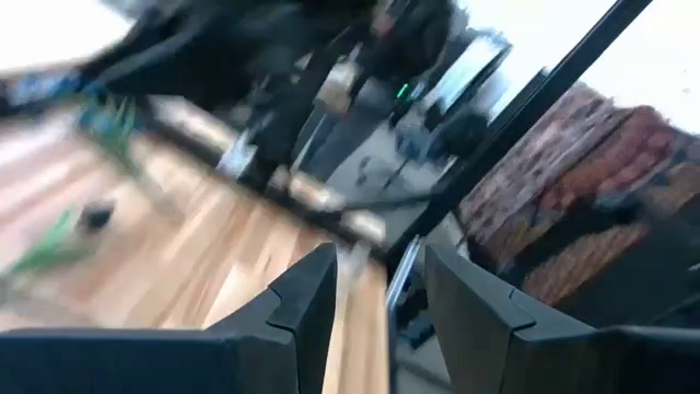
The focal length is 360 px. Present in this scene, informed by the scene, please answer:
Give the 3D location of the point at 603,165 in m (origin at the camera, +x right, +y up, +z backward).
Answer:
(1.737, 0.236, -2.429)

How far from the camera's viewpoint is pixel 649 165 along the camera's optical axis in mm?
2142

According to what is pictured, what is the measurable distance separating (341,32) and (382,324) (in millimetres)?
549

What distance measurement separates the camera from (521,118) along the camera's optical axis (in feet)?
2.112

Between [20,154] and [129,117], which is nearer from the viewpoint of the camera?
[20,154]

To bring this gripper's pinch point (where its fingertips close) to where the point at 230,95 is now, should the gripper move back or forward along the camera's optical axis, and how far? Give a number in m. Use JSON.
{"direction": "forward", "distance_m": 0.135}

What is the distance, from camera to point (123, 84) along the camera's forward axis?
216mm

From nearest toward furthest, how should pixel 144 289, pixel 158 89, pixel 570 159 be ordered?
1. pixel 158 89
2. pixel 144 289
3. pixel 570 159

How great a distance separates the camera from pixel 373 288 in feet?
2.499

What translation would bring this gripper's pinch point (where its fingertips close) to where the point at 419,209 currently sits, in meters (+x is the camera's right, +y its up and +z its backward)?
(0.135, -0.002, -0.659)

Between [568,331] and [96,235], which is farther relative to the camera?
[96,235]

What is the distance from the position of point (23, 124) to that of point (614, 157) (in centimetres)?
294.7

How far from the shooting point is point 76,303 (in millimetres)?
413

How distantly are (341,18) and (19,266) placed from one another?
45.6 cm

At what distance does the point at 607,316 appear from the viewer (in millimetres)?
2013

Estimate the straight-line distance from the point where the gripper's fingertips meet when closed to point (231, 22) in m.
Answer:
0.201

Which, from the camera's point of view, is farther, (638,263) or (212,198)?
(638,263)

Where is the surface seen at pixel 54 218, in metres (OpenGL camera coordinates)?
(-0.404, -0.025, -0.474)

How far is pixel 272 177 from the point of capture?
30.49 inches

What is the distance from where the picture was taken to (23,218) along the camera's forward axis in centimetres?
45.1

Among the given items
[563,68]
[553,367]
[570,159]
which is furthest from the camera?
[570,159]

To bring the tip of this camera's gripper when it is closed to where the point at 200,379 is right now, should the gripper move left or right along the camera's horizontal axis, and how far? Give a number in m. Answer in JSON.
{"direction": "left", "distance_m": 0.025}

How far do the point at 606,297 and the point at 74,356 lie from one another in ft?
8.529

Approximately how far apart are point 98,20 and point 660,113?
117.38 inches

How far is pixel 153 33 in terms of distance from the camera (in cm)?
24.2

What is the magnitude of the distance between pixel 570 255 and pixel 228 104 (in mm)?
2656

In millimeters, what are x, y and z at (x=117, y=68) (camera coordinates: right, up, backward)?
(-149, 84, -223)
